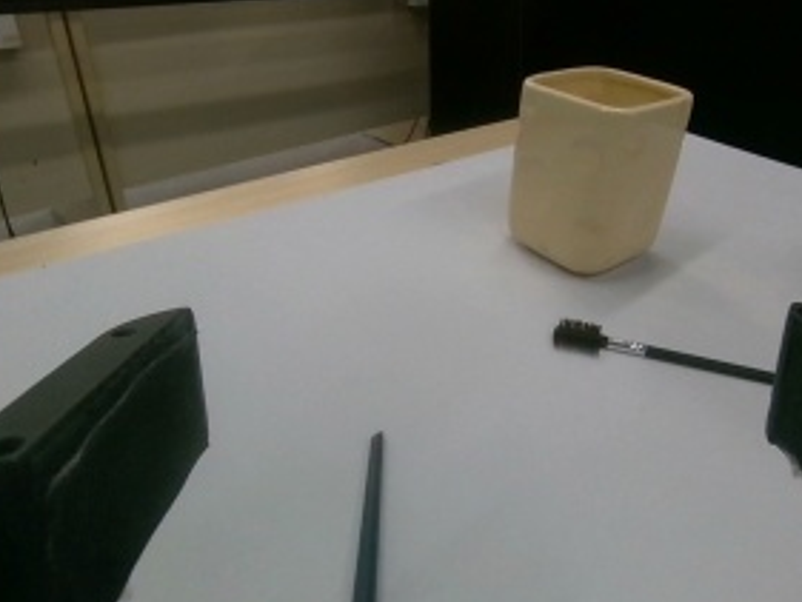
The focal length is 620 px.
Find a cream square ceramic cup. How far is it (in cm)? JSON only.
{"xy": [603, 121], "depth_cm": 33.8}
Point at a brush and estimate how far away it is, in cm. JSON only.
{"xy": [577, 335], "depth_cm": 33.6}
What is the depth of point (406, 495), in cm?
24.9
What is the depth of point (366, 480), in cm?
25.1
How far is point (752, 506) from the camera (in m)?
0.251
